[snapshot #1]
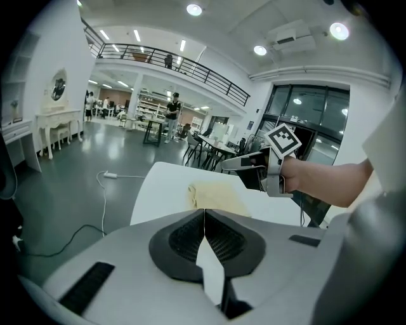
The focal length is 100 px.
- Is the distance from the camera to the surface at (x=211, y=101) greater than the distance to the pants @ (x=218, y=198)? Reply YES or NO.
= YES
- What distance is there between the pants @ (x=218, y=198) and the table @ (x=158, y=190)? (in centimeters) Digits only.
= 25.3
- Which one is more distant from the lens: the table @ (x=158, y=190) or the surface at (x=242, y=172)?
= table @ (x=158, y=190)
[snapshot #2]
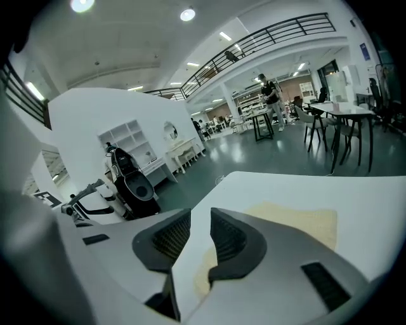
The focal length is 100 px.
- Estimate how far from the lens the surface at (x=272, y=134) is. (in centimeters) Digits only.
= 249.0
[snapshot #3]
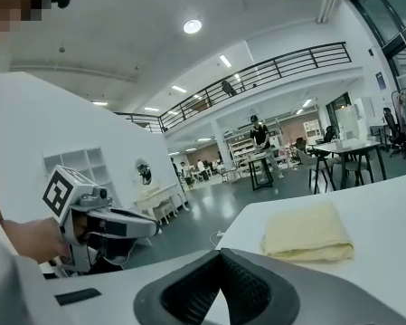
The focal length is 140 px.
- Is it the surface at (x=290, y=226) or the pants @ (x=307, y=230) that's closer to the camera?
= pants @ (x=307, y=230)
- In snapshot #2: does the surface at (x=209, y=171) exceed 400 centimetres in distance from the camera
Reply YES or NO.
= NO
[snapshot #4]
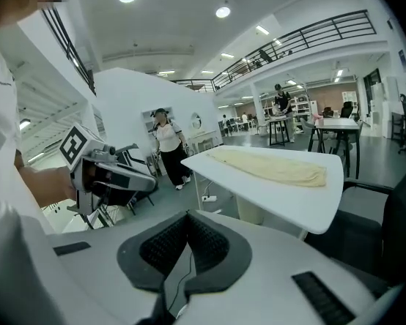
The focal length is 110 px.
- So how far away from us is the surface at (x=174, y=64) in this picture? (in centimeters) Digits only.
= 590.9
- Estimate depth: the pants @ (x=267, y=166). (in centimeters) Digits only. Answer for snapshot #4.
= 61.5
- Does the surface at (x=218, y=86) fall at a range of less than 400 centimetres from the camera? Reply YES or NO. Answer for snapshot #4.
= NO
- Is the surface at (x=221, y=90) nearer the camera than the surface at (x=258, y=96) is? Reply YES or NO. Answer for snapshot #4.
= NO
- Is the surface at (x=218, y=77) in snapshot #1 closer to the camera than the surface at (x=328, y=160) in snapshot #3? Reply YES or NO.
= NO
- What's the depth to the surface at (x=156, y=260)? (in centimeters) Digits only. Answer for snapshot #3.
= 161.9
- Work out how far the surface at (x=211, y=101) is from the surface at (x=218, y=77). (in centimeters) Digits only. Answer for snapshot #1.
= 124.1
